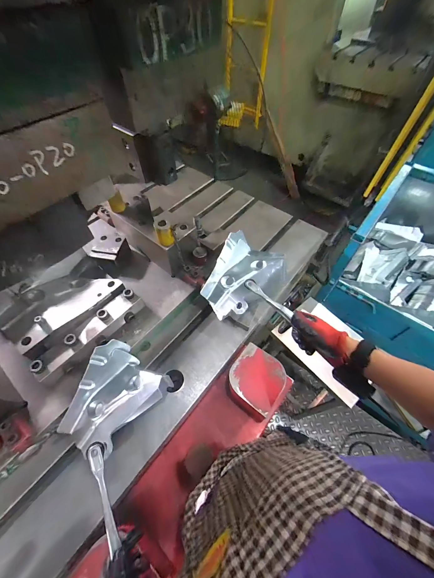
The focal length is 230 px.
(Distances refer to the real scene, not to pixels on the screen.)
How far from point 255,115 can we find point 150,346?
2.513 m

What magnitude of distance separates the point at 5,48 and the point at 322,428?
1.476m

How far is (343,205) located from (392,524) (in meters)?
2.649

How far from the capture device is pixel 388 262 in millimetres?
1028

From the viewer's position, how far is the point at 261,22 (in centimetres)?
186.0

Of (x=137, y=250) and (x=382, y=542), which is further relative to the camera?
(x=137, y=250)

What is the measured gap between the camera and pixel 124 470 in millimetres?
439

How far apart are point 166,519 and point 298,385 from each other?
0.956 metres

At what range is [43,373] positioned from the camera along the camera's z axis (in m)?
0.466

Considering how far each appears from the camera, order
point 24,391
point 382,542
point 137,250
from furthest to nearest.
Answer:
point 137,250, point 24,391, point 382,542

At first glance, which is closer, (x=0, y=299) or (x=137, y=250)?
(x=0, y=299)

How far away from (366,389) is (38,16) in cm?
64.5

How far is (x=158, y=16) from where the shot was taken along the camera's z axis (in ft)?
0.764

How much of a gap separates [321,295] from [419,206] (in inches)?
31.65

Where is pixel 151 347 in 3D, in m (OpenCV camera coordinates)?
(-0.161, 0.145, 0.578)

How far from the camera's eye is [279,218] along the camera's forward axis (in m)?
0.887

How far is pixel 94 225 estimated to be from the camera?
0.744 meters

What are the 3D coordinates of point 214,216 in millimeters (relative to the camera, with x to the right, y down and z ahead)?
(-9, -256, 831)

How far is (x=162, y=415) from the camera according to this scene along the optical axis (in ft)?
1.631

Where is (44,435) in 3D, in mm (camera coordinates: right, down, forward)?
(-335, 285, 457)

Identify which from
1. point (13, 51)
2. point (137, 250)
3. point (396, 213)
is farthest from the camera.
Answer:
point (396, 213)

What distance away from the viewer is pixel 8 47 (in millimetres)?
212

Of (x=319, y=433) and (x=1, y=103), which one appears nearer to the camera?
(x=1, y=103)
